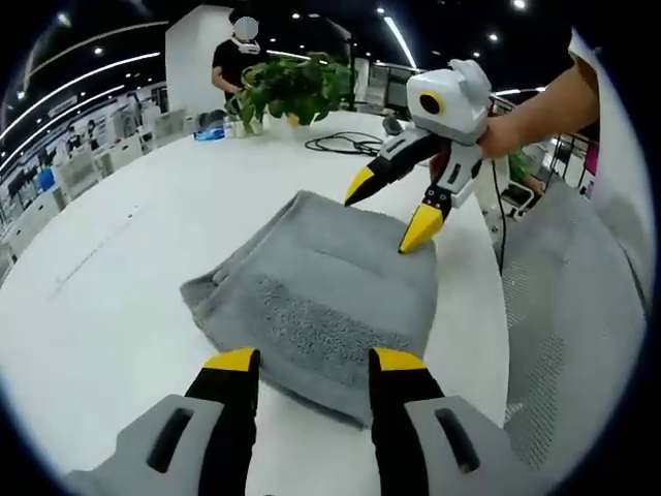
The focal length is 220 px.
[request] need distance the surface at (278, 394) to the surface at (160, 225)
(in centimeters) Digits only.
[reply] 29.6
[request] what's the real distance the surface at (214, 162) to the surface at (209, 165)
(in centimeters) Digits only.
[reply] 2.0
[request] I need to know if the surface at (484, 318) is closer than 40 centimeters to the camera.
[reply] yes
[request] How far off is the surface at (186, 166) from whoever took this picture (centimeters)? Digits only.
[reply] 46.5
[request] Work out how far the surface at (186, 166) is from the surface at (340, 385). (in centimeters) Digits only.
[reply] 59.5
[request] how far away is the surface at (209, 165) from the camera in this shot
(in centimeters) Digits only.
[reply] 45.4
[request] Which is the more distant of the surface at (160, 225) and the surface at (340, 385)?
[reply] surface at (160, 225)
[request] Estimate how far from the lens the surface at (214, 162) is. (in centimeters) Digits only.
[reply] 46.8
